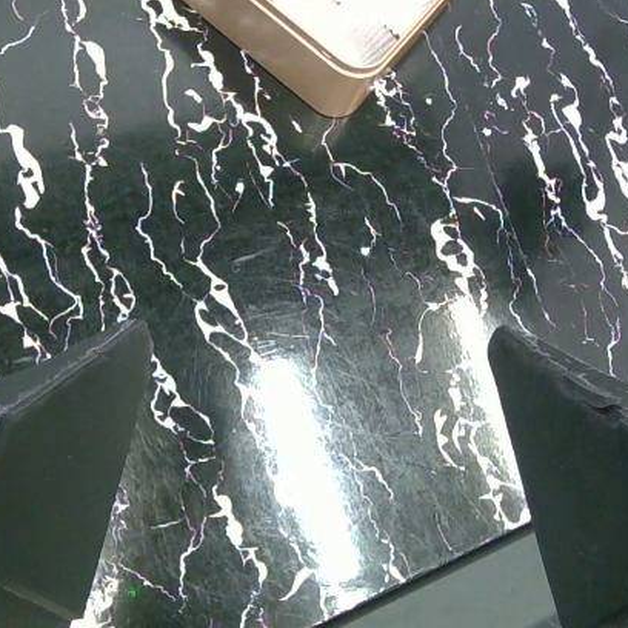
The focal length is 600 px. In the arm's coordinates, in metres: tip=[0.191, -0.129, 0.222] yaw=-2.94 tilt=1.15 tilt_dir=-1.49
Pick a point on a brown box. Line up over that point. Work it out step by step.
Brown box: at (334, 88)
Going straight down, the gripper lands at: (230, 390)
Gap right in the image ~ 0.052 m
Gap up in the image ~ 0.183 m
Image right, in the arm's axes = (cos(yaw), sin(yaw)) = (cos(-2.94), sin(-2.94)) = (-0.980, -0.200)
Image up, in the arm's axes = (-sin(yaw), cos(yaw)) = (0.200, -0.980)
Move = gap right * image right + gap up * image up = 0.052 * (-0.980, -0.200) + 0.183 * (0.200, -0.980) = (-0.014, -0.190) m
Goal = tip + move = (0.191, -0.129) + (-0.014, -0.190) = (0.177, -0.319) m
Distance to move = sqrt((-0.014)**2 + (-0.190)**2) = 0.191 m
Lined up already (within 0.02 m)? 0.191 >= 0.02, so no
